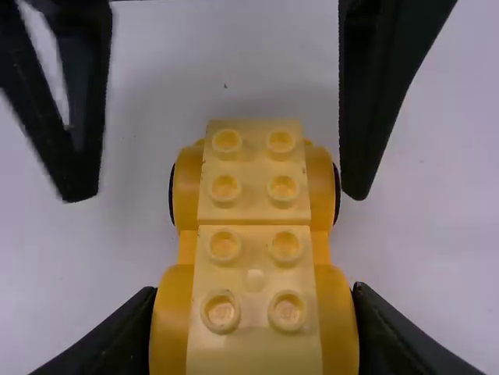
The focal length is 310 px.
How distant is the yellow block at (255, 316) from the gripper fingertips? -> ~0.8 inches
